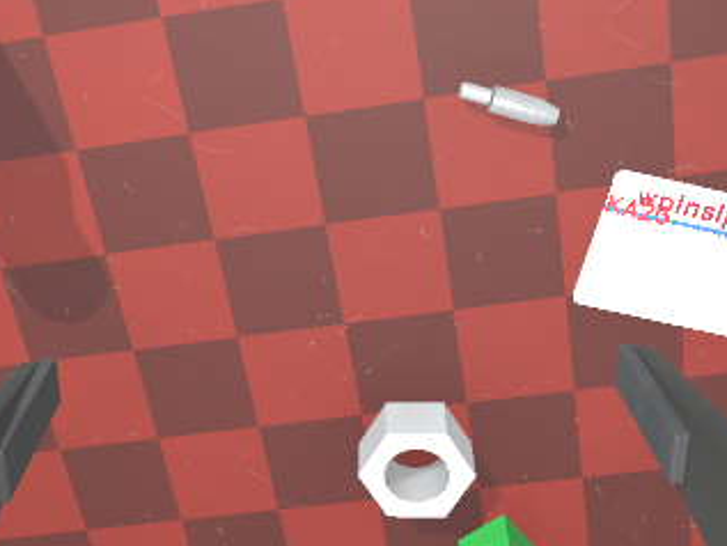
Measure the card at (707, 260) to the nut at (416, 482), straight line. (Unit: inches) Tell me briefly.
=> Close to 5.5 in.
If you measured from the camera, would the plug at (512, 104) or the nut at (416, 482) be closer? Tell me briefly.
=> The plug, it seems.
What is the distance between the camera and the card at (707, 260)? (Unit: inches) Tell me briefly.
=> 13.4 in or so.
